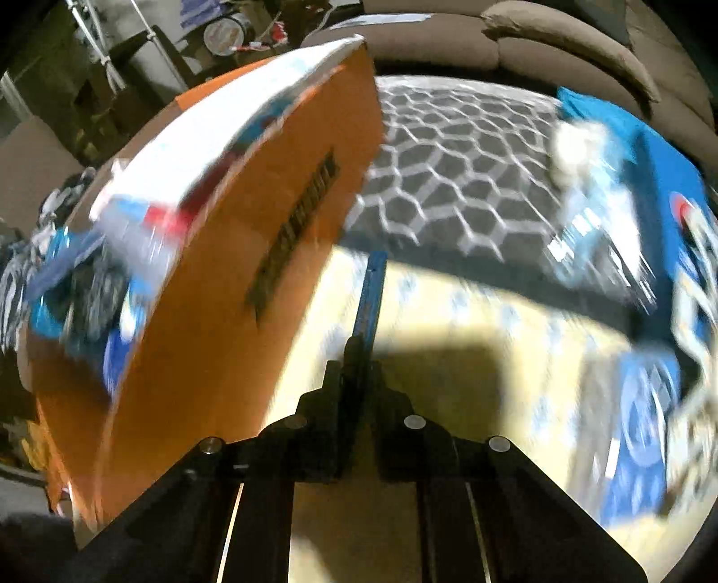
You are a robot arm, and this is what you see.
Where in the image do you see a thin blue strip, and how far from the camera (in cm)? (370,296), 14 cm
